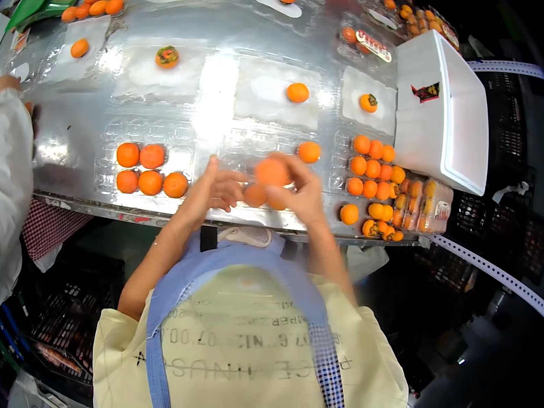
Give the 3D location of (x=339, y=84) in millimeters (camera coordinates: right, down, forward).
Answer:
(181, -303, 455)

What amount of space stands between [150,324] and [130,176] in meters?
0.292

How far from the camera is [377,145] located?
0.489 meters

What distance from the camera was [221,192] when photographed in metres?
0.358

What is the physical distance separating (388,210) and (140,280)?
0.633 metres

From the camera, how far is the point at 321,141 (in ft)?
1.577

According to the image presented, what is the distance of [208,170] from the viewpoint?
292 mm

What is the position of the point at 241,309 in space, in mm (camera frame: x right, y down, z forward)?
(-30, 112, 202)

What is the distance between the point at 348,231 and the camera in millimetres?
556

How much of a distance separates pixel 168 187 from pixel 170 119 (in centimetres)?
14.4

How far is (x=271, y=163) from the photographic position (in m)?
0.291

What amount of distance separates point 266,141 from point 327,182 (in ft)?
0.604

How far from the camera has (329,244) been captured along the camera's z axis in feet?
1.100

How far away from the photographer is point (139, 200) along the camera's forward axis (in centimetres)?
38.3

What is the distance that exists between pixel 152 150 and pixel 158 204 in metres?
0.122

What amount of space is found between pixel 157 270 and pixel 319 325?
0.247 metres

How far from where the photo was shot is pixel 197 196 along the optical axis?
28.3 cm

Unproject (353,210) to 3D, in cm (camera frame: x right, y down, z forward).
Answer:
(21.1, 1.7, 51.4)
